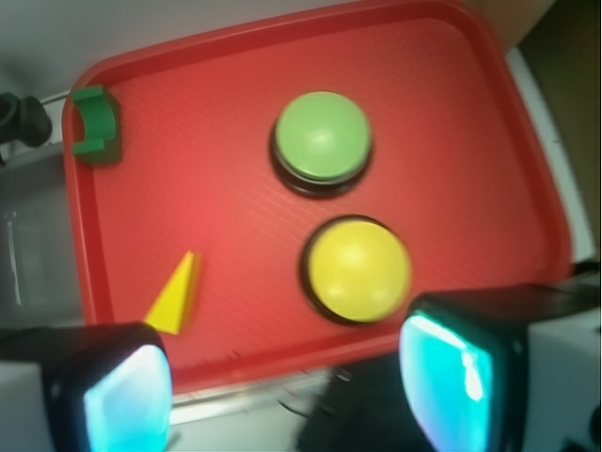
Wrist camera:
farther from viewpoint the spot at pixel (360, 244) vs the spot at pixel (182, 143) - the spot at pixel (182, 143)
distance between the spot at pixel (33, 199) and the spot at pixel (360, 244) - 290 millimeters
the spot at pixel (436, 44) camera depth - 282 millimeters
